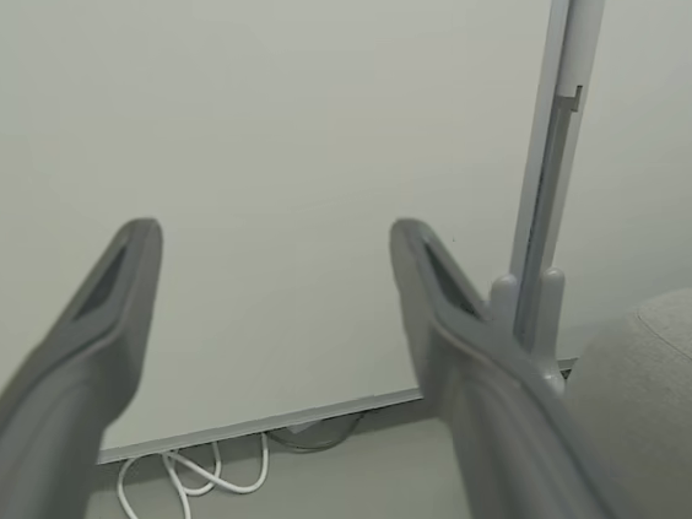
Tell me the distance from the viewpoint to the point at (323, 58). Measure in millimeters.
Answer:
630 millimeters.
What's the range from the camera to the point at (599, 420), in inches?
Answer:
23 inches.
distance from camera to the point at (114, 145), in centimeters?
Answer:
59 centimeters.
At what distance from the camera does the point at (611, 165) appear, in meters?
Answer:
0.84 meters.
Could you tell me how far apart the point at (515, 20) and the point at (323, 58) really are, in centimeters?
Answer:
24 centimeters.
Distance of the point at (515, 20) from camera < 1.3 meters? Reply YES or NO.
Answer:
YES.
